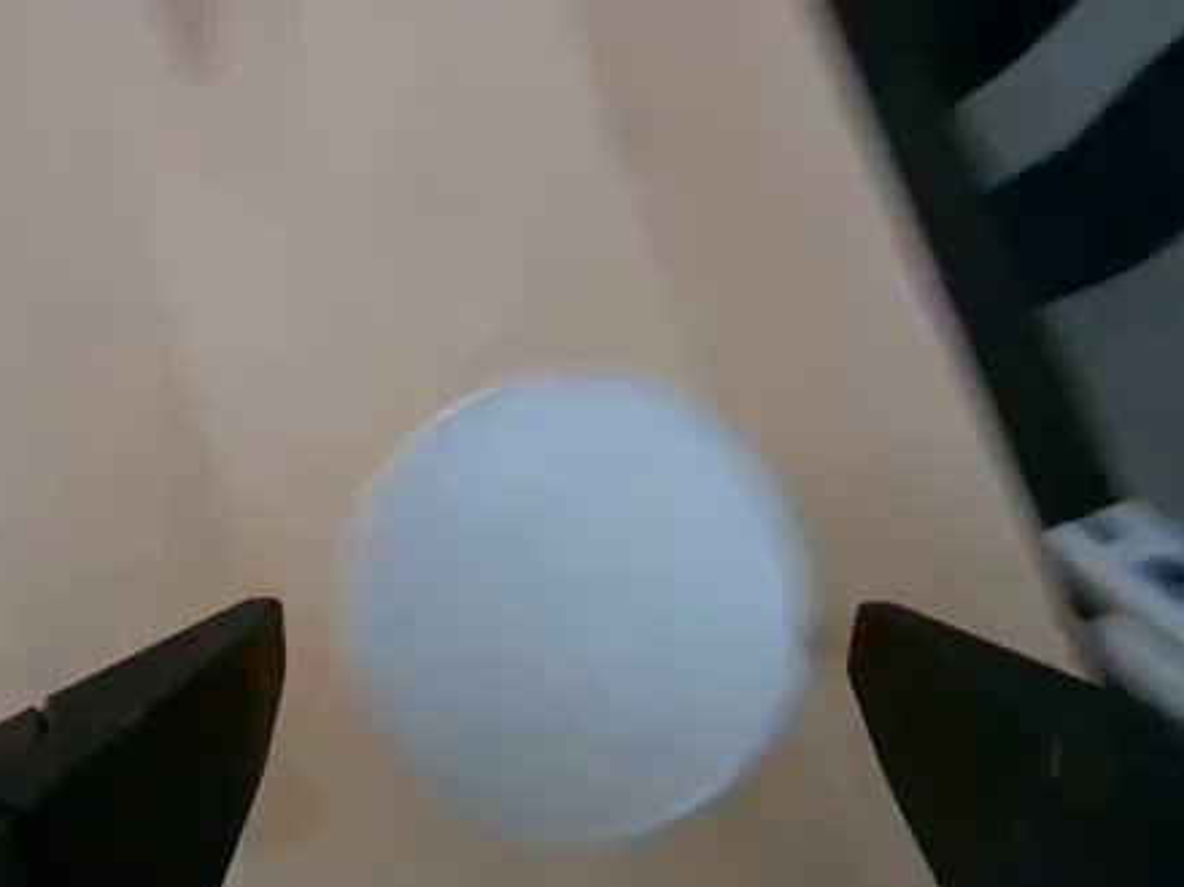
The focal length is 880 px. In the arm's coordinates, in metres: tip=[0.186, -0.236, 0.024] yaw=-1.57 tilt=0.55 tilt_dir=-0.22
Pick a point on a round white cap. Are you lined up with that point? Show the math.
Round white cap: pixel (578, 607)
Where the gripper would land: (588, 644)
Offset right in the image ≈ -0.006 m
Offset up in the image ≈ 0.003 m
Image right, in the arm's axes = (cos(yaw), sin(yaw)) = (cos(-1.57), sin(-1.57)) = (0.001, -1.000)
Image up, in the arm's axes = (-sin(yaw), cos(yaw)) = (1.000, 0.001)
Move = offset right · image right + offset up · image up = -0.006 · (0.001, -1.000) + 0.003 · (1.000, 0.001) = (0.003, 0.006) m
Target = tip + move = (0.186, -0.236) + (0.003, 0.006) = (0.189, -0.230) m
Length of the move = √(0.003² + 0.006²) = 0.007 m
Lined up (within 0.02 m)? 0.007 < 0.02, so yes
